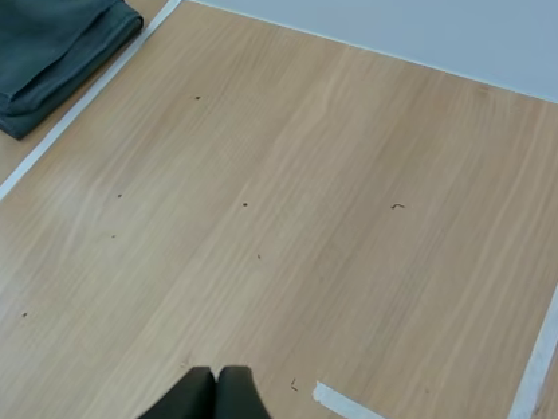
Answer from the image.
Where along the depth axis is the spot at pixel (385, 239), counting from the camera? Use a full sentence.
Along the camera's viewing axis, the spot at pixel (385, 239) is 38.5 centimetres out.
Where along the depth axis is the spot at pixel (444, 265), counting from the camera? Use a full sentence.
Along the camera's viewing axis, the spot at pixel (444, 265) is 36.8 centimetres out.
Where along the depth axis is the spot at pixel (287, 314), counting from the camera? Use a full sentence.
Along the camera's viewing axis, the spot at pixel (287, 314) is 36.3 centimetres out.
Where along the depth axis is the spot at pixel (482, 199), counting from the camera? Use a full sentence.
Along the camera's viewing axis, the spot at pixel (482, 199) is 39.2 centimetres out.
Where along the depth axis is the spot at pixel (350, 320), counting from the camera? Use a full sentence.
Along the camera's viewing axis, the spot at pixel (350, 320) is 35.5 centimetres out.
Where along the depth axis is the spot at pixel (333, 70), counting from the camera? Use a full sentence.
Along the camera's viewing axis, the spot at pixel (333, 70) is 48.7 centimetres out.
